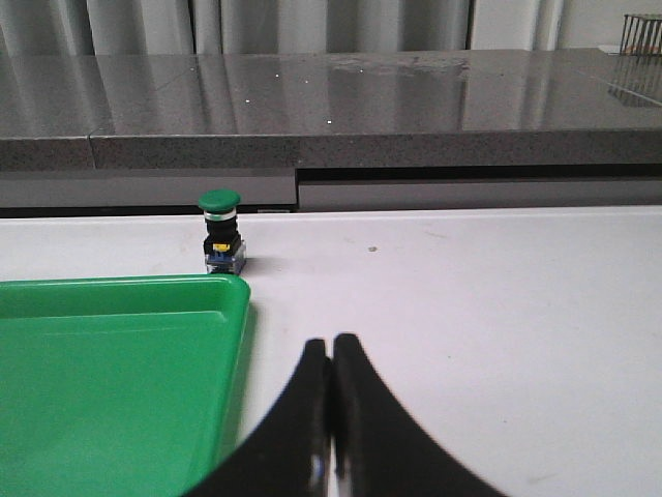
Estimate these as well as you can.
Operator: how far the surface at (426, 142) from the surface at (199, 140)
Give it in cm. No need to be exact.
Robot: 25 cm
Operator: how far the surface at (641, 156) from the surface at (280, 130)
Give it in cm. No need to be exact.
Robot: 40 cm
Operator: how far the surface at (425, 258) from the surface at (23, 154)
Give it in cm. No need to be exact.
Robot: 45 cm
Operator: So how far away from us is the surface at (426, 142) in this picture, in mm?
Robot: 564 mm
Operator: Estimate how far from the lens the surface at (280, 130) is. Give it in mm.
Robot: 578 mm
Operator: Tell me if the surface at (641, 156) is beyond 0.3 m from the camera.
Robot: Yes
